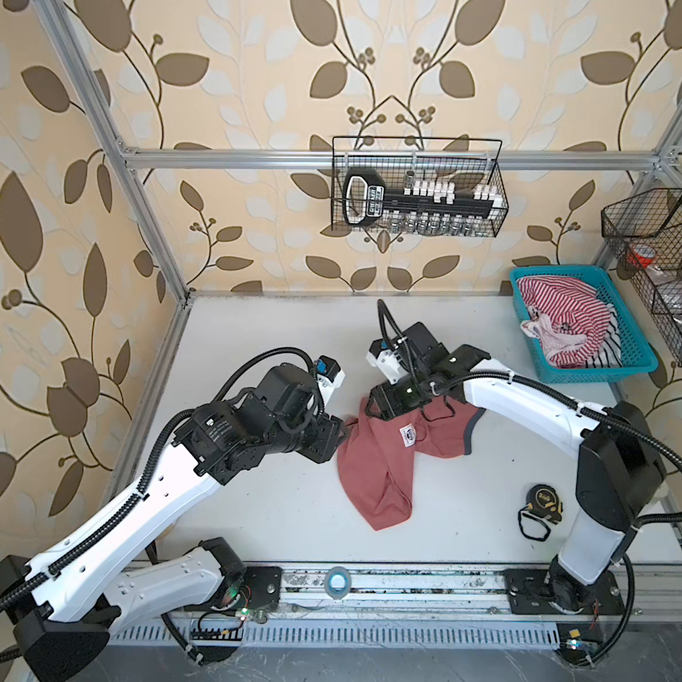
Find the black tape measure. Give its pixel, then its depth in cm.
(530, 513), 83.5 cm
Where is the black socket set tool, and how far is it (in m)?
(418, 207), 0.863 m
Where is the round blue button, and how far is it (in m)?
(337, 581), 0.765 m
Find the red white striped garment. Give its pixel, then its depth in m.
(574, 308), 1.065 m
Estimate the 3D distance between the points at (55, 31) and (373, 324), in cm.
76.3
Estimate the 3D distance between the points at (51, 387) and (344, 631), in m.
0.670
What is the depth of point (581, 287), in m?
1.140
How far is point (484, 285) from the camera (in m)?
1.228
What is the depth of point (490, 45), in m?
0.778
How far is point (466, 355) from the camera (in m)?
0.639
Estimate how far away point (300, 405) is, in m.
0.531
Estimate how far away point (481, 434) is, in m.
0.952
